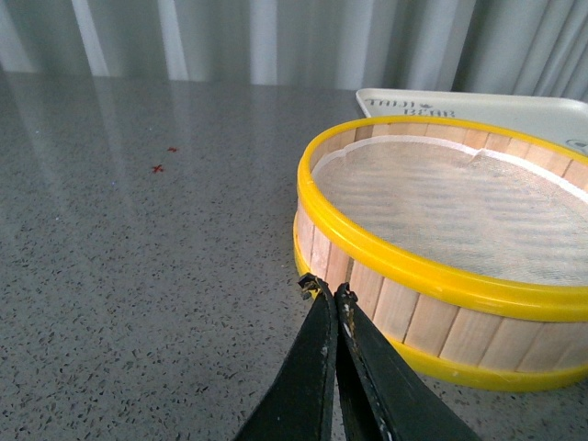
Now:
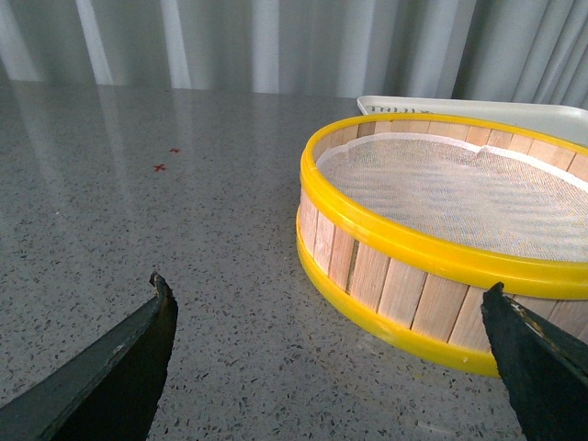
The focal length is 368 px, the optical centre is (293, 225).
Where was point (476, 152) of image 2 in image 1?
[473, 156]
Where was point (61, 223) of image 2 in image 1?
[61, 230]
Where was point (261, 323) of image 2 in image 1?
[258, 335]
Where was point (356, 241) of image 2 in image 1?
[351, 258]
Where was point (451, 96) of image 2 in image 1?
[452, 86]
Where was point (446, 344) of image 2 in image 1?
[437, 358]
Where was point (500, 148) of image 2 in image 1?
[497, 151]
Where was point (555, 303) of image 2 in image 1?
[542, 324]
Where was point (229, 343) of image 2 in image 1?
[227, 355]
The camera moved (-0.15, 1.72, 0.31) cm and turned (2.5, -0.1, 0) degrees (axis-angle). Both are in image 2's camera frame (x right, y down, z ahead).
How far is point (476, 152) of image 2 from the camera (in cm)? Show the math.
Same point in image 1: (473, 156)
Lens distortion: small
Without the rotation = (473, 156) rotated by (-2.5, 0.1, 0) degrees = (473, 172)
Disparity in y = 172 - 152 = 20 px
Pixels from centre = 172 - 225 = -53 px
Depth = (focal length × move down - pixels from centre × move ahead) / disparity = (368 × 1.72 - (-53) × 0.31) / 20 = (632.96 - (-16.43)) / 20 = 649.39 / 20 = 32.5 cm
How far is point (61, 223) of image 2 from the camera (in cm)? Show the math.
Same point in image 1: (61, 230)
Lens distortion: small
Without the rotation = (61, 230) rotated by (-2.5, 0.1, 0) degrees = (62, 246)
Disparity in y = 246 - 223 = 23 px
Pixels from centre = 246 - 225 = 21 px
Depth = (focal length × move down - pixels from centre × move ahead) / disparity = (368 × 1.72 - 21 × 0.31) / 23 = (632.96 - 6.51) / 23 = 626.45 / 23 = 27.2 cm
